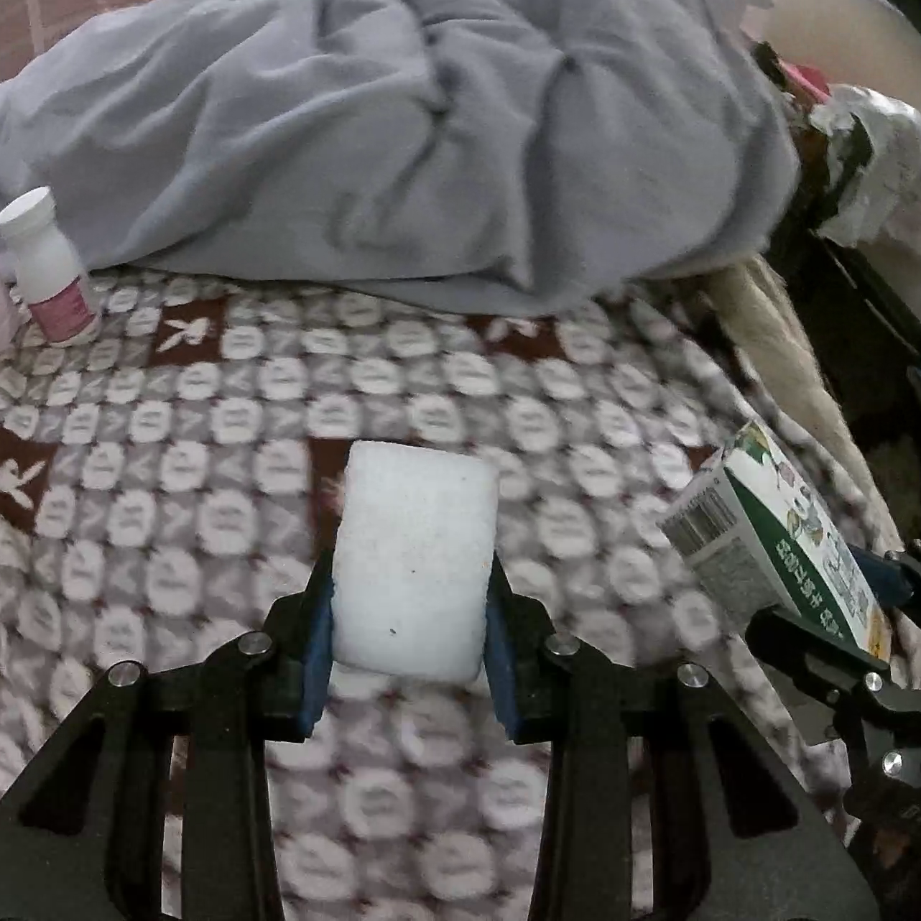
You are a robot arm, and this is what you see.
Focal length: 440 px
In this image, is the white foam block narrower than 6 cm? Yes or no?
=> Yes
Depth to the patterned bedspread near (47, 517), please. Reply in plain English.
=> The range from the camera to the patterned bedspread is 16.6 cm.
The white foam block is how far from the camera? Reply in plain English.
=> The white foam block lies at roughly 10.3 cm from the camera.
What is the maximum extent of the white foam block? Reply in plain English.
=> The real-world length of the white foam block comes to approximately 5.6 cm.
